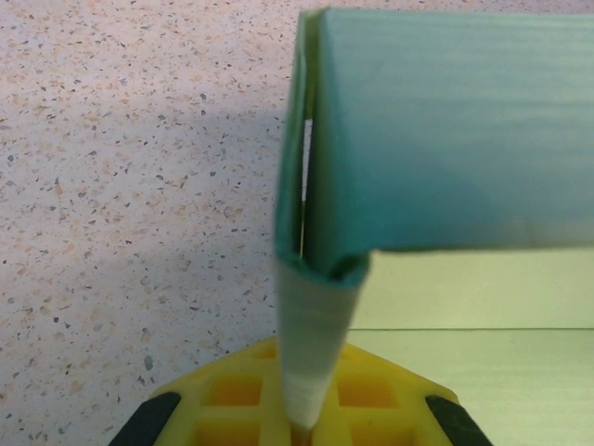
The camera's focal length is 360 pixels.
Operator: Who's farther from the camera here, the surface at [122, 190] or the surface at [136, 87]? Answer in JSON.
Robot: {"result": "surface at [136, 87]"}
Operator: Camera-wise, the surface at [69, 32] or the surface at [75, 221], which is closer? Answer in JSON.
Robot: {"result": "surface at [75, 221]"}
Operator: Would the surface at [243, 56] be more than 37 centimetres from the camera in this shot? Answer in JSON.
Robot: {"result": false}
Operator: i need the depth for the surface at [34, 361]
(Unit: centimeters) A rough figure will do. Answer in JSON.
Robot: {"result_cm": 14}
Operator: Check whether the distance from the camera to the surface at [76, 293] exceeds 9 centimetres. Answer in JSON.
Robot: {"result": true}
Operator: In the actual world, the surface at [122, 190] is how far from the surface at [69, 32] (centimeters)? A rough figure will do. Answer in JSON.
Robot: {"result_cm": 12}
